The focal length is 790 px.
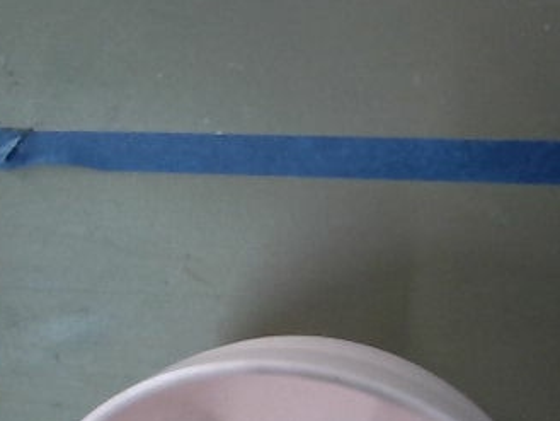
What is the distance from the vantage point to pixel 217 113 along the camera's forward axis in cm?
18.8

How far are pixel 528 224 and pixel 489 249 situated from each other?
10mm

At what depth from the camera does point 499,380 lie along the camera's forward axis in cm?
18.7

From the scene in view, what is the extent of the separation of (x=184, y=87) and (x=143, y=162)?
0.021 metres

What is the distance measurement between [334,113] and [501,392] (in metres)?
0.078

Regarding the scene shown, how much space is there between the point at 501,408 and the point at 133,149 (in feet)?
0.359

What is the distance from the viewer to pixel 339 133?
0.183m

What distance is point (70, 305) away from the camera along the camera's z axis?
8.26 inches

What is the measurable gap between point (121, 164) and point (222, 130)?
0.091ft

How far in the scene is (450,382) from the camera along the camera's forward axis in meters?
0.190

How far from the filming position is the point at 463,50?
0.565 ft

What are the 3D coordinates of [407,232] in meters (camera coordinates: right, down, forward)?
(0.030, 0.005, 0.184)

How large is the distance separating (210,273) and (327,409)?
4.5cm

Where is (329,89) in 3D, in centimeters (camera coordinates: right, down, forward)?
(1.1, -2.7, 18.1)

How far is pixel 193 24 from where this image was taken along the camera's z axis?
0.185m

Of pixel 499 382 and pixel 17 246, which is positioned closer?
pixel 499 382

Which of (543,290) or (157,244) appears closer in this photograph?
(543,290)

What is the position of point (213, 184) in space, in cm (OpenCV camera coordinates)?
(-1.6, -0.6, 19.3)

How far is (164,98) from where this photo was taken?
191 mm

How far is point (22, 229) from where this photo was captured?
0.208m
